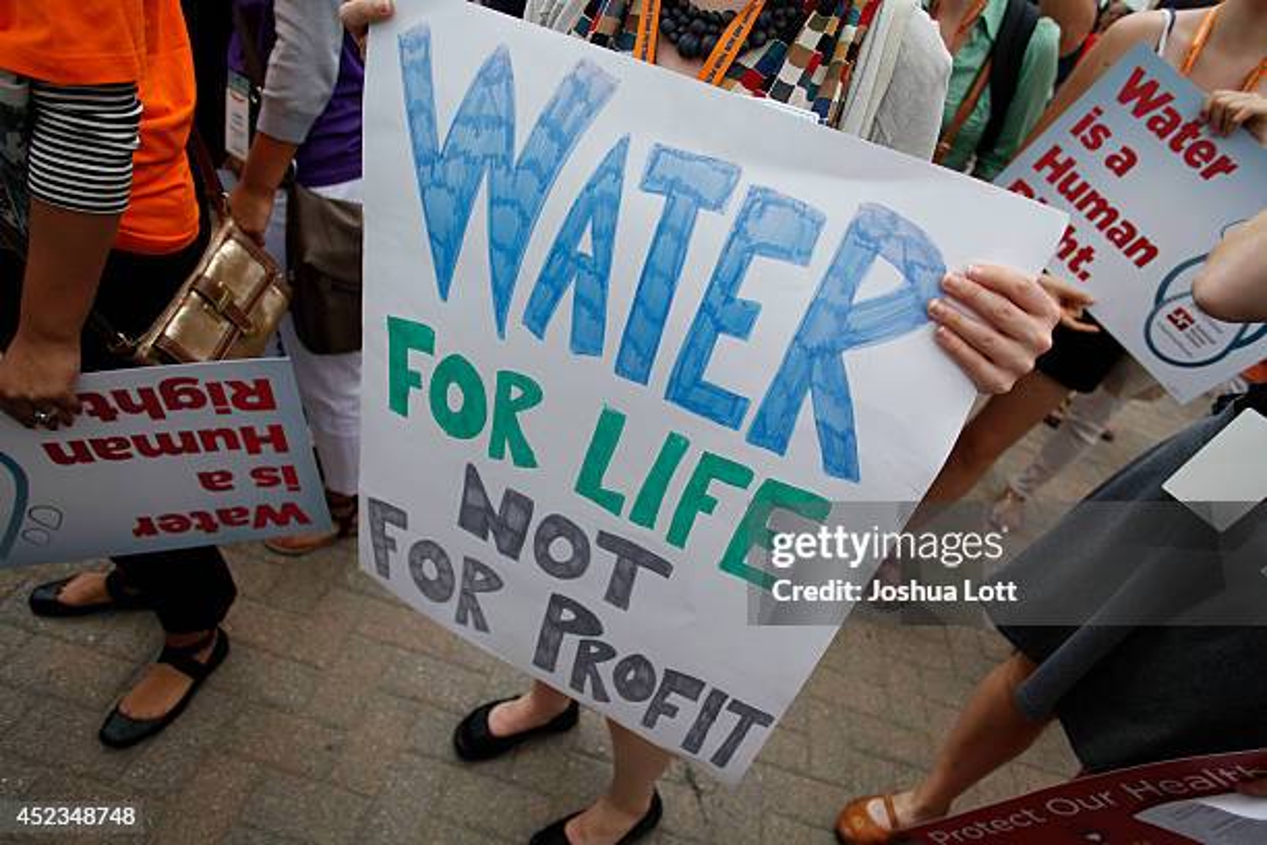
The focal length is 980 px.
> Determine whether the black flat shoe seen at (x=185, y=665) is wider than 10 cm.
No
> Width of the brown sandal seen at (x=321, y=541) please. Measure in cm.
9.1
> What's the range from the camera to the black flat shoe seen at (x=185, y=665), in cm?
139.5
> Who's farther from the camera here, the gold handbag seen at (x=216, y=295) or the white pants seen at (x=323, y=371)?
white pants
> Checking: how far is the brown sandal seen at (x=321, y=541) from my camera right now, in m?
1.680
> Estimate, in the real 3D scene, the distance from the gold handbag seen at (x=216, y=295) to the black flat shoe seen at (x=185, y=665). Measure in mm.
589
